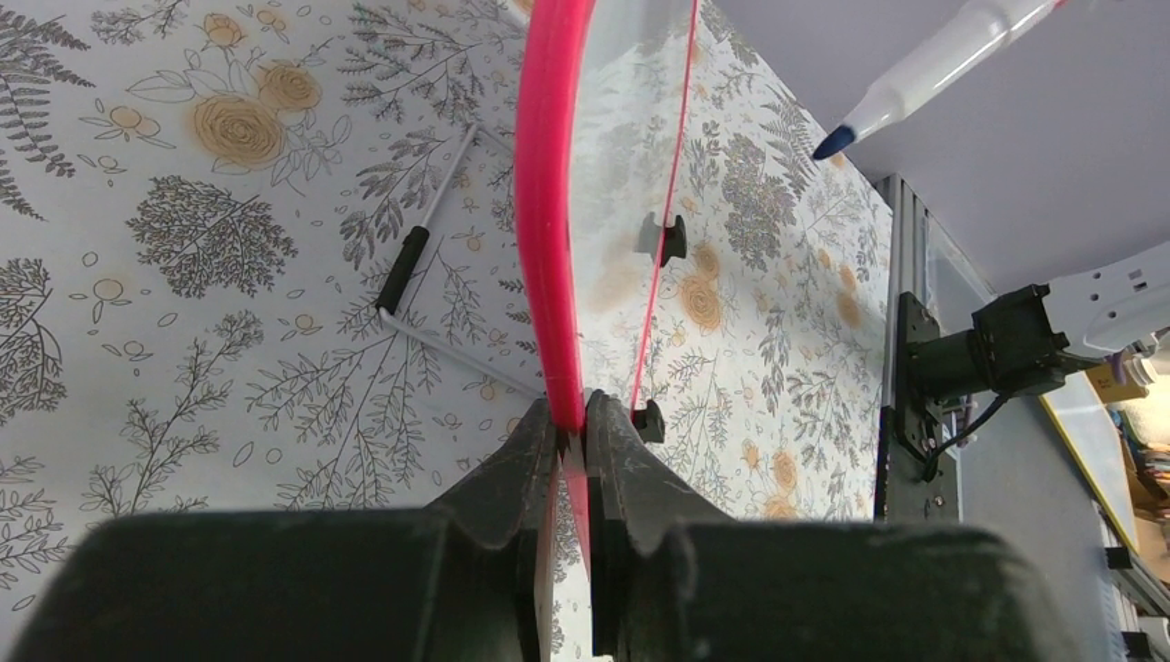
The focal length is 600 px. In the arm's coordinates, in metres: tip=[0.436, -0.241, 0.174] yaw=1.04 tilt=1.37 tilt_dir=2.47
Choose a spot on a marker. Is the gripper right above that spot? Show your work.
Marker: at (936, 61)
Where the gripper would land: (382, 506)
Offset right in the image ≈ 0.004 m
Offset up in the image ≈ 0.034 m
Image right, in the arm's axes = (cos(yaw), sin(yaw)) = (cos(1.04), sin(1.04)) = (0.506, 0.862)
Image up, in the arm's axes = (-sin(yaw), cos(yaw)) = (-0.862, 0.506)
Move = offset right × image right + offset up × image up = 0.004 × (0.506, 0.862) + 0.034 × (-0.862, 0.506) = (-0.027, 0.021) m
Target = tip + move = (0.436, -0.241) + (-0.027, 0.021) = (0.409, -0.220) m
Distance to move = √((-0.027)² + 0.021²) = 0.034 m
Lined up (within 0.02 m)? 0.034 ≥ 0.02, so no
